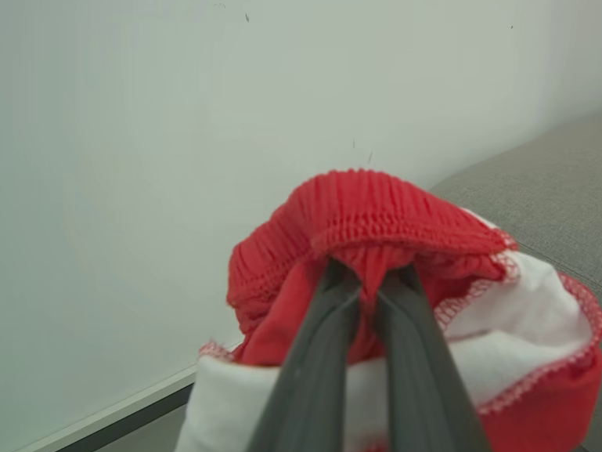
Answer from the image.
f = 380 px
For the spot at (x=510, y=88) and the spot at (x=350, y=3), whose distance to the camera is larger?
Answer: The spot at (x=510, y=88)
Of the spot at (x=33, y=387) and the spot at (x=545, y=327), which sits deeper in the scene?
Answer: The spot at (x=33, y=387)
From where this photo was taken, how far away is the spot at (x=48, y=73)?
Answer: 44.2 cm
